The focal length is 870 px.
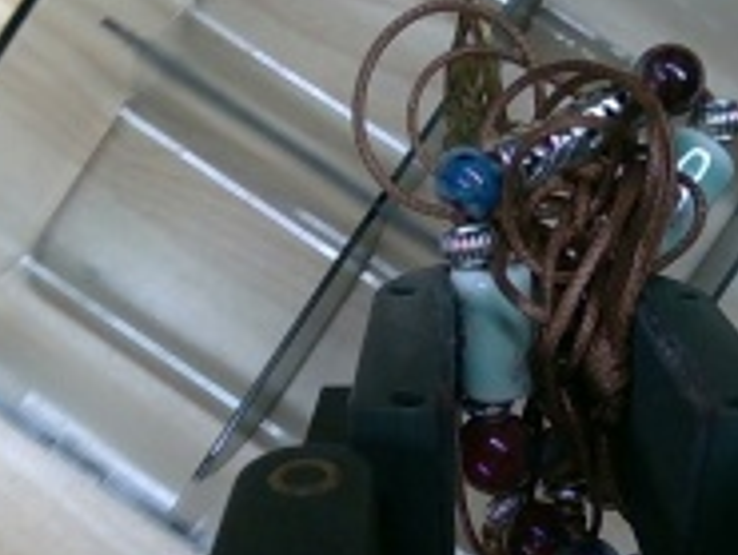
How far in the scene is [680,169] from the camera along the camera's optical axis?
9.2 cm

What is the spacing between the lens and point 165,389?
18.7 centimetres

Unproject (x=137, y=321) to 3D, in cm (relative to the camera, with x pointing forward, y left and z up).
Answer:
(18.8, 4.8, -0.9)

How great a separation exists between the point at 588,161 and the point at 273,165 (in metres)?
0.10

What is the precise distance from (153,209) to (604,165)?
11.9 cm

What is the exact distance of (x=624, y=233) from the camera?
0.299ft

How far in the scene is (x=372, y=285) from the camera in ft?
0.59

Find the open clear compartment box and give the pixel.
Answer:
(117, 209)

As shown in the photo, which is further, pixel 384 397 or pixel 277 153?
pixel 277 153

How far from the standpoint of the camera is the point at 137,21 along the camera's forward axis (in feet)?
0.59

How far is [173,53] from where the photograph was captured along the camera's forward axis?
0.19 m

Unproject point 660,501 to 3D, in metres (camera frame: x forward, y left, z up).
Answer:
(0.081, -0.028, -0.022)

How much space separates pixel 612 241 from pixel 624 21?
10.0 centimetres

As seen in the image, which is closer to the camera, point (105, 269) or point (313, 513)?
point (313, 513)

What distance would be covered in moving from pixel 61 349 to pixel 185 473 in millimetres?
37

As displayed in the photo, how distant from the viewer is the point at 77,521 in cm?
19.0

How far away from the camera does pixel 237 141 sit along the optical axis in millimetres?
185
